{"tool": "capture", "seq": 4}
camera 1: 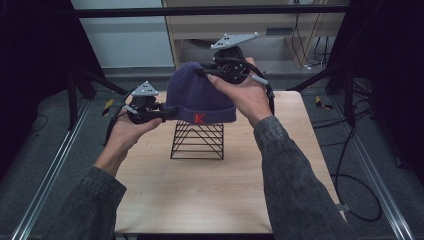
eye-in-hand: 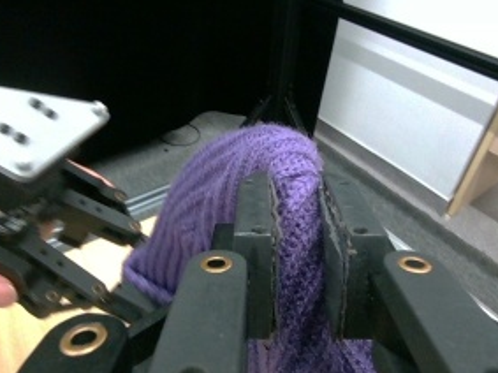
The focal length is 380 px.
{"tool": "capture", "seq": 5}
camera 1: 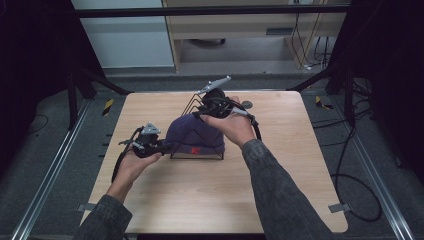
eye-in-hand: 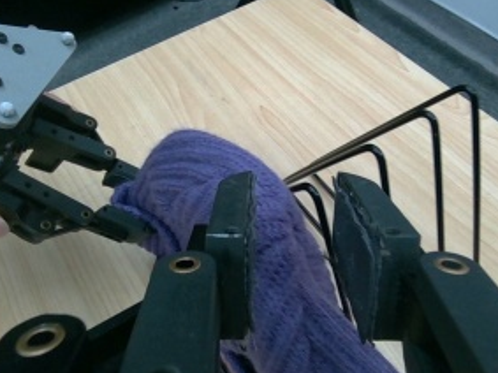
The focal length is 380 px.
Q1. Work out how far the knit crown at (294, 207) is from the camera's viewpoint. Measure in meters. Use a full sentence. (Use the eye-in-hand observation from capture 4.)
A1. The distance from the camera to the knit crown at (294, 207) comes out to 0.10 meters.

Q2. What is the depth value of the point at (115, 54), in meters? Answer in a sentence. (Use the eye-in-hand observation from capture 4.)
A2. In camera coordinates, the point at (115, 54) has a depth of 1.34 meters.

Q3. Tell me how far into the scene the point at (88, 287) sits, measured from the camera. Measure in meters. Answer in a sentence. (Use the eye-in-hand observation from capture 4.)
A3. Measured from the camera, the point at (88, 287) is 0.20 meters away.

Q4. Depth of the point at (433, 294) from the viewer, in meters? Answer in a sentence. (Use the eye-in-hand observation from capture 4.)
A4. From the lens, the point at (433, 294) is about 0.06 meters away.

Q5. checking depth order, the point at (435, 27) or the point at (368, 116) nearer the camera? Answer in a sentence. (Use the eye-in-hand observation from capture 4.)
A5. Checking the point at (435, 27) against the point at (368, 116), the one with less depth is the point at (435, 27).

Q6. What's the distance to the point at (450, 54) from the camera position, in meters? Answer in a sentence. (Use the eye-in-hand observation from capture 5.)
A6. Measured from the camera, the point at (450, 54) is 1.29 meters away.

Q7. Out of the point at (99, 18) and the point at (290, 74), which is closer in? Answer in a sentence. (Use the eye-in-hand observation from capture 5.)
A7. Of the two, the point at (99, 18) and the point at (290, 74), the one nearest the camera is the point at (290, 74).

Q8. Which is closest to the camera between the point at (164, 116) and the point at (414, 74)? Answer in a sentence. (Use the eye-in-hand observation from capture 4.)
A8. Looking at the point at (164, 116) and the point at (414, 74), the camera sits closer to the point at (414, 74).

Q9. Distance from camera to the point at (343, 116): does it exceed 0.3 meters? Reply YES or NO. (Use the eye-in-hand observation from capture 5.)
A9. YES

